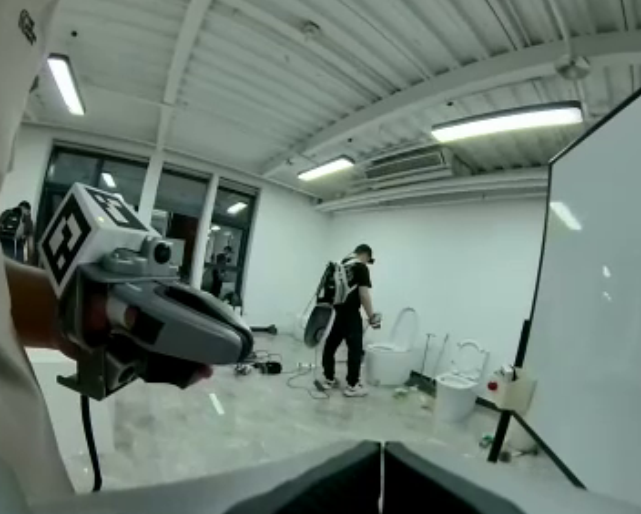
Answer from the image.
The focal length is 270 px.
Query: Depth of the point at (434, 314) from the viewer? Report lengths in metres.
Result: ~3.38 meters
Query: Estimate how far from the lens the point at (590, 352) is. Report lengths in metres.
Result: ~0.40 meters
Query: What's the depth to the cream box at (512, 390)? Report lengths in metres.
Result: ~0.60 meters
Query: Which one is more in the foreground, the point at (343, 400) or the point at (478, 283)?
Result: The point at (343, 400)
Query: Which is further into the scene, the point at (498, 292) or the point at (610, 319)?
Result: The point at (498, 292)
Query: Tell me the distance between the camera and the point at (325, 92). Report lengths in metres.
Result: ~2.64 meters
Query: what's the real distance the point at (498, 292) to the point at (343, 400)
Report lengths in metres.
Result: ~2.14 meters
Query: What's the length of the vector from the point at (610, 319) to the cream box at (512, 390)? Report lengths in metres.
Result: ~0.36 meters
